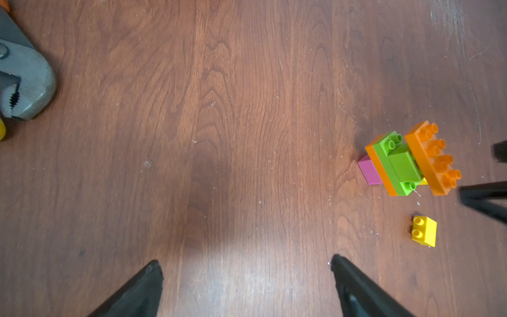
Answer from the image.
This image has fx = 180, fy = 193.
With respect to the fingers, the pink brick at pixel (367,166) is located on the right.
With respect to the fingers, the green building block at pixel (402,159) is located on the right.
The gripper's remaining advance to be level with the green building block at pixel (402,159) is 0.111 m.
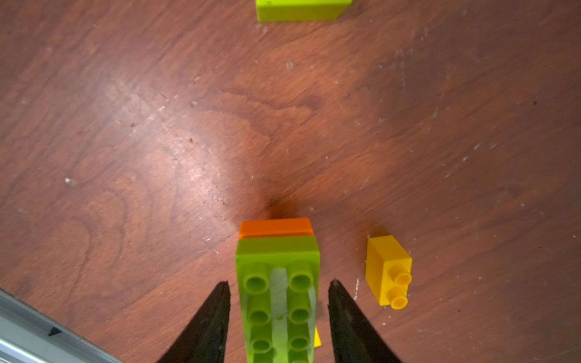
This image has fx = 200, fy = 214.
The gripper's remaining advance to be level with the orange oblong brick at pixel (289,227) is 0.008 m.
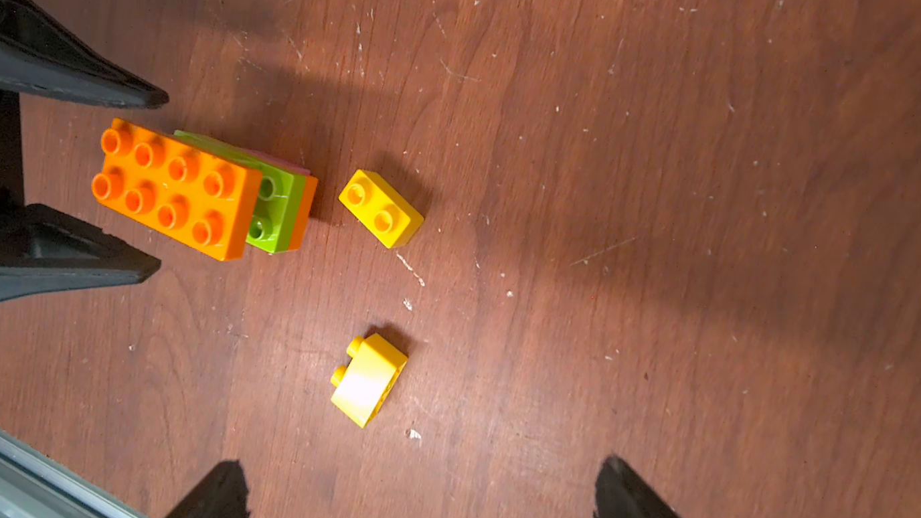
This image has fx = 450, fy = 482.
The gripper's remaining advance to be level with the long orange lego brick at pixel (165,184) is 0.094 m.
